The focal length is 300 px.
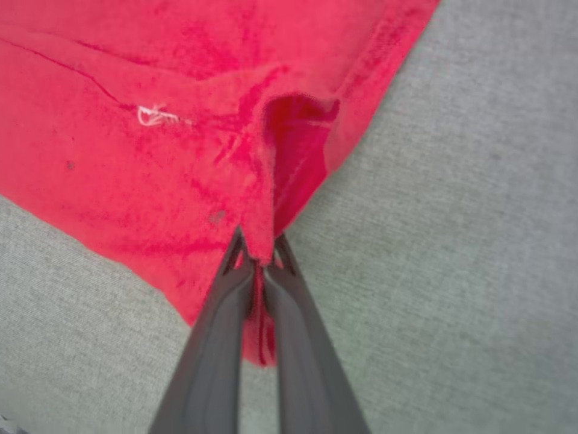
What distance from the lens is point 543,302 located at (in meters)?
0.121

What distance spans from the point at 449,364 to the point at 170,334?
0.384 feet

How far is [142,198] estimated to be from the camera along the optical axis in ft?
0.412

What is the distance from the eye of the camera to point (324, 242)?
0.402 feet

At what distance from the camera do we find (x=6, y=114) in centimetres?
12.8

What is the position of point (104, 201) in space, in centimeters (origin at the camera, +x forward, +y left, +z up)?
(12.6, 8.5, 0.7)

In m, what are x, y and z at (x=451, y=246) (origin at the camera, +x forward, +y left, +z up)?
(0.121, -0.063, -0.011)

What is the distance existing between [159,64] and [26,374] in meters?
0.176

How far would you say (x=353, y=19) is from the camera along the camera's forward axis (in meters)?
0.119

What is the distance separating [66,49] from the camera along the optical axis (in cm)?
12.6

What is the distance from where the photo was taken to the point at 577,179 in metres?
0.121

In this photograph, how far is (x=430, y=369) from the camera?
12.2 cm

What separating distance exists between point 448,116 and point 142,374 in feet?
0.572

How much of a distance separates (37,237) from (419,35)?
19.8cm

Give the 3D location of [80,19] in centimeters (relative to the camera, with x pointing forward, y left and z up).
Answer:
(12.7, 10.1, 9.6)

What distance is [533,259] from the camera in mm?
121

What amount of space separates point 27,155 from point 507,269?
0.718ft

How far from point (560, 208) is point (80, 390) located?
230 millimetres
